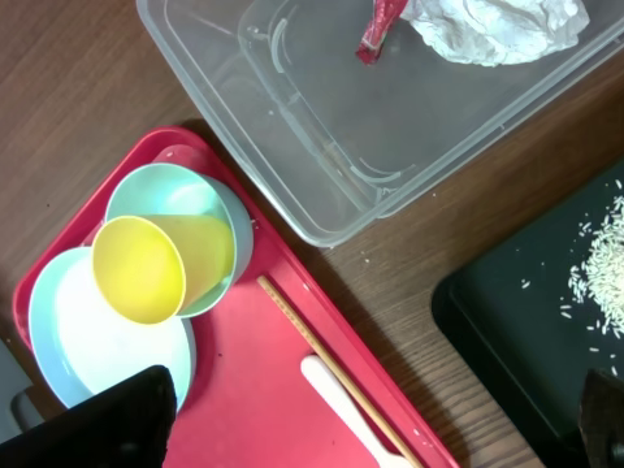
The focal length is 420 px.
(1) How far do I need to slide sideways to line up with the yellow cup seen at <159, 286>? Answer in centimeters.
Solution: 15.5 cm left.
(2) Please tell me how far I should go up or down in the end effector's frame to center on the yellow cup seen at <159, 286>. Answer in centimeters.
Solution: 8.8 cm down.
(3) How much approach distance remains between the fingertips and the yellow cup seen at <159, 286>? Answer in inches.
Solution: 7.2 in.
